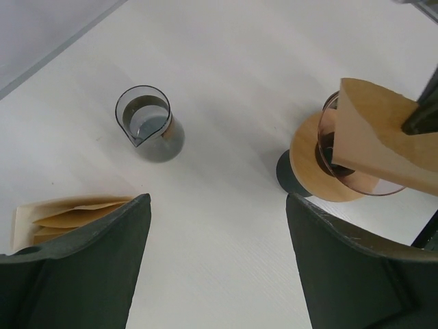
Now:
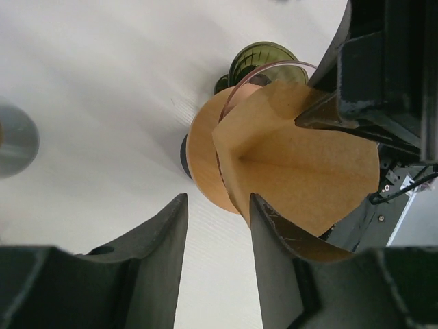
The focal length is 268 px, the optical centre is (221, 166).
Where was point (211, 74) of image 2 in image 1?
[307, 112]
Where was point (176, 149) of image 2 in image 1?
[273, 164]
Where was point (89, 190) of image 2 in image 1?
[207, 182]
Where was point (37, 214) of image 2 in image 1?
[171, 191]
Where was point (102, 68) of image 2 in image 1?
[231, 102]
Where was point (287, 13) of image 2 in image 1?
[374, 73]
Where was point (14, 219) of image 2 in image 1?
[157, 192]
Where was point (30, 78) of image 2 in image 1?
[187, 104]
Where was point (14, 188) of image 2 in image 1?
[162, 171]
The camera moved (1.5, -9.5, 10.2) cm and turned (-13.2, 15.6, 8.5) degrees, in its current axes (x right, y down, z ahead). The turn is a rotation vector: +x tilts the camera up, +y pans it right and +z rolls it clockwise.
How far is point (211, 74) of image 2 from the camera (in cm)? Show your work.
In image 1: (307, 112)
Lens distortion: small
Corrected for the turn = (307, 112) rotated by (13.2, -15.6, -8.5) degrees = (221, 40)
Shift in y = 40 - 74 = -34 px
Pixels from centre = 40 - 166 = -126 px
Depth = (focal length · move down - pixels from centre · move ahead) / shift = (268 · (-9.5) - (-126) · 10.2) / (-34) = (-2546 - (-1285.2)) / (-34) = -1260.8 / (-34) = 37.1 cm
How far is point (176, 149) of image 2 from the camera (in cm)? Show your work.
In image 1: (273, 164)
Lens distortion: small
Corrected for the turn = (273, 164) rotated by (13.2, -15.6, -8.5) degrees = (194, 99)
Shift in y = 99 - 149 = -50 px
Pixels from centre = 99 - 166 = -67 px
Depth = (focal length · move down - pixels from centre · move ahead) / shift = (268 · (-9.5) - (-67) · 10.2) / (-50) = (-2546 - (-683.4)) / (-50) = -1862.6 / (-50) = 37.3 cm
